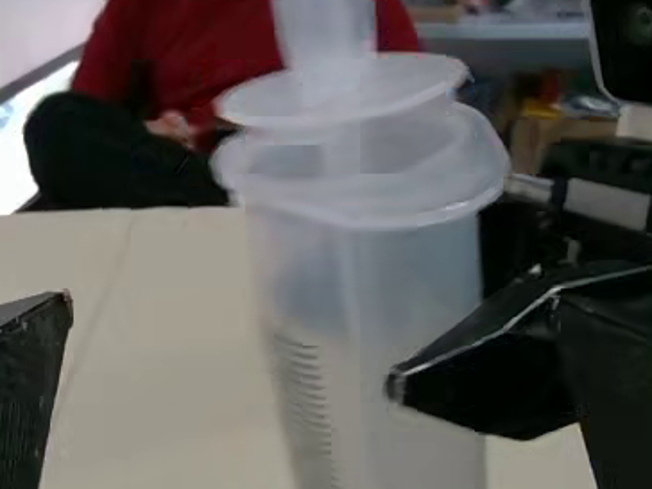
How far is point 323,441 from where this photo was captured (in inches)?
5.27

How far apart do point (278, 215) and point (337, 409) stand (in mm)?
37

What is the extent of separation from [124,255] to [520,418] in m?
0.54

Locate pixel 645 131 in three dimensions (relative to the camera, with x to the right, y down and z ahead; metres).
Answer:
(0.074, -0.026, 0.173)

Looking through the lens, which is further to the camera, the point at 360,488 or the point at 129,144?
the point at 129,144

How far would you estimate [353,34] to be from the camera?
135 mm

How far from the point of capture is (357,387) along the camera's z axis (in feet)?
0.42

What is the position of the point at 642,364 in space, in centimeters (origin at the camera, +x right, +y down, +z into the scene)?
(3.5, 1.3, 8.2)

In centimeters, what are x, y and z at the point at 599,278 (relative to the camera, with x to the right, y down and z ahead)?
(4.7, 0.6, 12.8)

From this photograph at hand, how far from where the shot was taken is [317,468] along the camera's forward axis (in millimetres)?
138

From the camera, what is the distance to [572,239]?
15.6 cm

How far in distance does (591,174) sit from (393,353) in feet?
0.21

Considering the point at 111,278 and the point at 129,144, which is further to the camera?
the point at 129,144

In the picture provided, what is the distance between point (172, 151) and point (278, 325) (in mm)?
764

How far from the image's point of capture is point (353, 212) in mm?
118

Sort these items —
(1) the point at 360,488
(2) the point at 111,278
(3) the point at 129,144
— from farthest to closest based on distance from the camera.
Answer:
1. (3) the point at 129,144
2. (2) the point at 111,278
3. (1) the point at 360,488

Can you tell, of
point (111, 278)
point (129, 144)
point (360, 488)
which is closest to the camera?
point (360, 488)

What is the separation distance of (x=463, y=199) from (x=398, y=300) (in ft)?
0.07

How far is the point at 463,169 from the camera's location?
126 millimetres

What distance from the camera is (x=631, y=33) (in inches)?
6.26

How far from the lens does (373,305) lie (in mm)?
124

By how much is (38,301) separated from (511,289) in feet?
0.25
